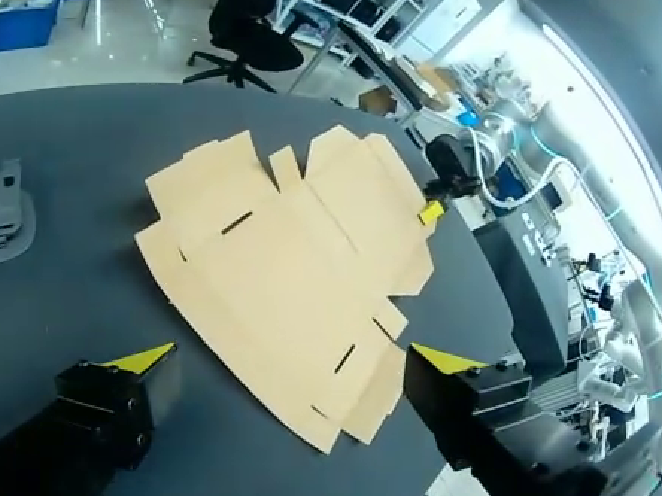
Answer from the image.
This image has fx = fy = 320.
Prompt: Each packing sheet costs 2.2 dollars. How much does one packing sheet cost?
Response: One packing sheet costs 2.2 dollars.

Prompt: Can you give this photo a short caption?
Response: Unfolded cardboard box in a robotics lab

Prompt: The surface at 531,215 and the box at pixel 279,259: distance? Use a full sentence.
Response: distance from the surface at 531,215 to the box at pixel 279,259 is roughly 2058 mm

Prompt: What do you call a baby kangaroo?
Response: A joey

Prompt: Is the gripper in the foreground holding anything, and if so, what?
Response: Nothing, it's empty

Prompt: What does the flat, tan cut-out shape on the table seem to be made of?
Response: Cardboard

Prompt: Which has the lower depth value, the surface at 225,274 or the surface at 531,215? Use a full sentence.
Response: In this photo, of the surface at 225,274 and the surface at 531,215, the one closer to the camera is the surface at 225,274.

